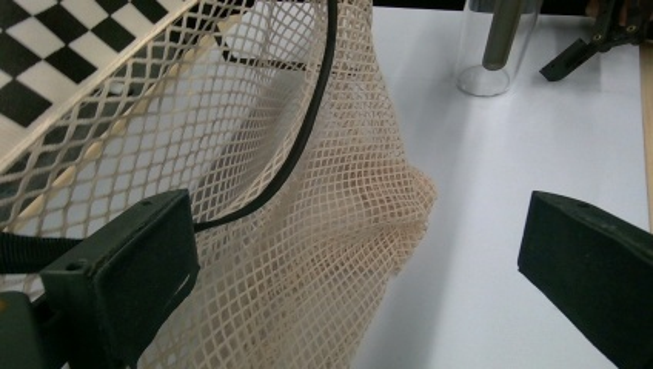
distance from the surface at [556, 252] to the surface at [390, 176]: 182 millimeters
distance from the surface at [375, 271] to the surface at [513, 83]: 248 millimeters
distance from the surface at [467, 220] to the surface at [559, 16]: 316 millimeters
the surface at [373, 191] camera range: 257 millimeters
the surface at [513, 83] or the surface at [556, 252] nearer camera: The surface at [556, 252]
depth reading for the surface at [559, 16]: 395 millimeters
